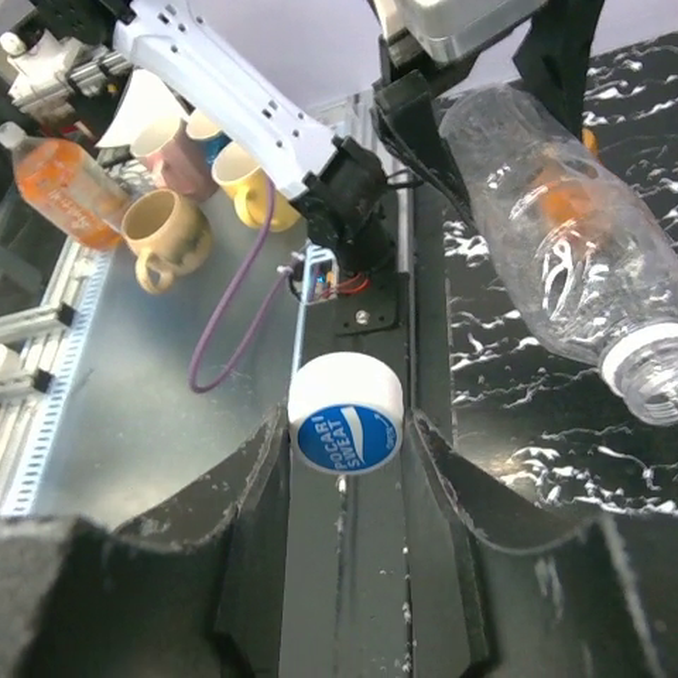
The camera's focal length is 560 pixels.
(1) Would a camera move just long enough to touch the white bottle cap at (345,396) be too short to touch the mug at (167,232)?
Solution: Yes.
(2) To stop the white bottle cap at (345,396) from being pushed sideways into the mug, which side of the white bottle cap at (345,396) should a stopper go on, left or right, as the camera sees it?
Solution: Left.
(3) Would a stick that only spans the distance from the camera to the white bottle cap at (345,396) be long enough to touch the mug from the camera?
Solution: No.
(4) For the quickest grab of the mug, should the gripper parked at the left or right edge of the picture be used?
Solution: Left.
(5) For the sentence 'the white bottle cap at (345,396) is ___ than the mug', which word would give a correct statement, bigger or smaller?
Solution: Smaller.
(6) Is it false that the mug is bigger than the white bottle cap at (345,396) in real life?
Solution: No.
